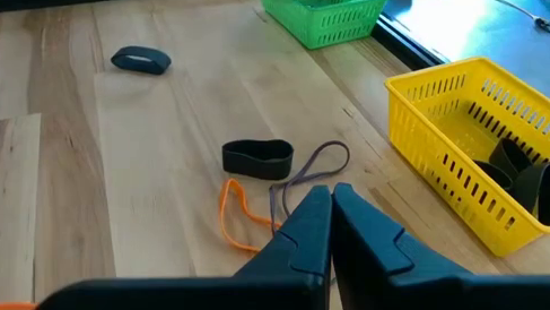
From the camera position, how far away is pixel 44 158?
0.954ft

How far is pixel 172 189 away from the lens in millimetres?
274

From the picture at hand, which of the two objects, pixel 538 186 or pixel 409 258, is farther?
pixel 538 186

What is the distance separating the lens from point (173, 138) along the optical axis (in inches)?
12.22

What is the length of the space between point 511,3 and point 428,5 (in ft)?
2.19

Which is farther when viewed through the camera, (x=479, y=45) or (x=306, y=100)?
(x=479, y=45)

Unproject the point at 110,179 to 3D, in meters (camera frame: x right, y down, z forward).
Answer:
(-0.121, 0.017, 0.279)

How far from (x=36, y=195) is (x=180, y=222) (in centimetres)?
10.4

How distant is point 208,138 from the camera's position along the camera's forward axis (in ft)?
1.02

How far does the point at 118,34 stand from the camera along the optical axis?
42.7 centimetres

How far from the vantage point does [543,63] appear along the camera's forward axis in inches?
78.92

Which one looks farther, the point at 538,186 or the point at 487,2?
the point at 487,2

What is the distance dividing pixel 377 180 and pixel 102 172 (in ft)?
0.69

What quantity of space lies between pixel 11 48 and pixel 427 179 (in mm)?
435

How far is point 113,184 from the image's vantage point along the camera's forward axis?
275mm

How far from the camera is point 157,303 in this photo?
36 mm

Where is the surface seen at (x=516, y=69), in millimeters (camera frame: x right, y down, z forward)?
(1359, -478, 1947)

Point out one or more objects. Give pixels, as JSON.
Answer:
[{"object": "black band", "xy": [251, 162]}]
